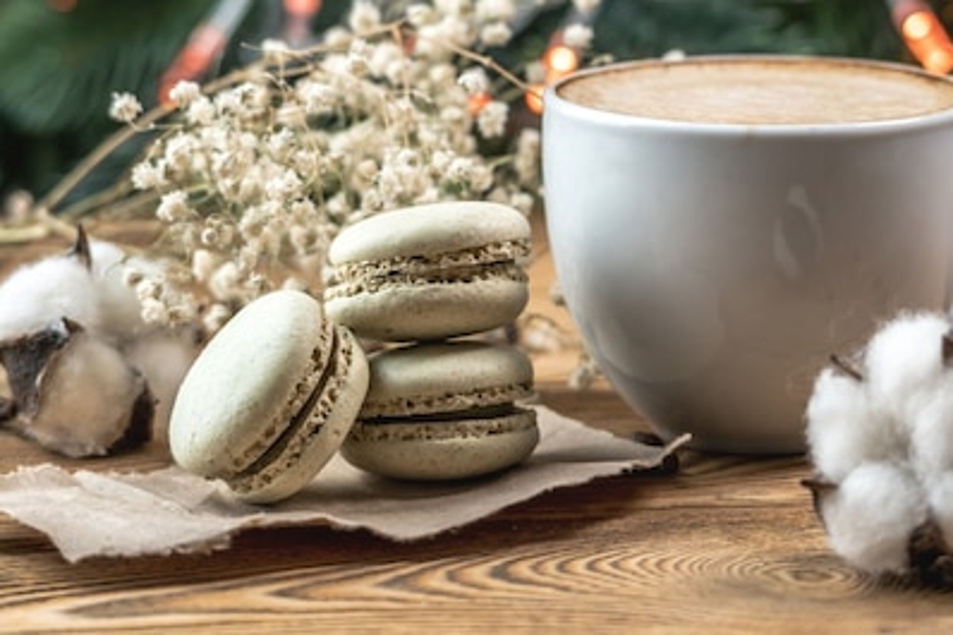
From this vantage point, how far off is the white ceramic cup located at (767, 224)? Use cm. 60.2
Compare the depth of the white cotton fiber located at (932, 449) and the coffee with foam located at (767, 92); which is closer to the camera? white cotton fiber
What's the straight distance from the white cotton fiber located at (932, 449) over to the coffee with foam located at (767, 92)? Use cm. 11.7
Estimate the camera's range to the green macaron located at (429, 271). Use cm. 60.6
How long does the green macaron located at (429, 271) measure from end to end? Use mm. 43
